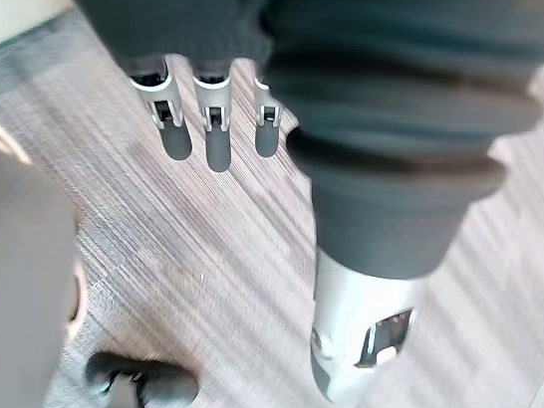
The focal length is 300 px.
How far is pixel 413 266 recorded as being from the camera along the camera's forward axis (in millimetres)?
84

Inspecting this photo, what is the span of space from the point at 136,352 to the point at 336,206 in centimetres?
55.7

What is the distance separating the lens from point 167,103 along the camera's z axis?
0.429 feet

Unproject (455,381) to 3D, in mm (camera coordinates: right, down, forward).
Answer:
(442, 429, 723)

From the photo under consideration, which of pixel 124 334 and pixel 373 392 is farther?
pixel 373 392

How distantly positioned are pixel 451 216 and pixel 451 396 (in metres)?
0.867

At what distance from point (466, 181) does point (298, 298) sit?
0.570 m

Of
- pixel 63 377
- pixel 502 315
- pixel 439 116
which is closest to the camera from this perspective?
pixel 439 116

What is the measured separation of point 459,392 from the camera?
2.372 feet

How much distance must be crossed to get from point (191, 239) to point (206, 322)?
15.7 centimetres

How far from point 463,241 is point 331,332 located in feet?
2.704

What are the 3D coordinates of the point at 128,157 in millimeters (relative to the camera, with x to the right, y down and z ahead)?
(-256, -82, 531)

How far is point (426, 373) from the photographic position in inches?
27.42

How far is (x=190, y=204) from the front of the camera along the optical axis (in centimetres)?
55.9

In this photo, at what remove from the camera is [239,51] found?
64 millimetres

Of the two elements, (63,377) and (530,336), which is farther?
(530,336)

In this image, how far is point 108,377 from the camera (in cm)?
47.6

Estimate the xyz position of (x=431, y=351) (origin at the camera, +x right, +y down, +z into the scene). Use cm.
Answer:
(37.5, 34.8, 70.8)

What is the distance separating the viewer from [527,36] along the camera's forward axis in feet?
0.233

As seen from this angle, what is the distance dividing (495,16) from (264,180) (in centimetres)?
55.2

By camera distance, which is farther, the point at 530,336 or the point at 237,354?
the point at 530,336

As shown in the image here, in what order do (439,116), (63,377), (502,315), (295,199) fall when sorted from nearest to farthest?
(439,116)
(63,377)
(295,199)
(502,315)

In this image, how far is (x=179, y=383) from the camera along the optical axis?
0.508 meters
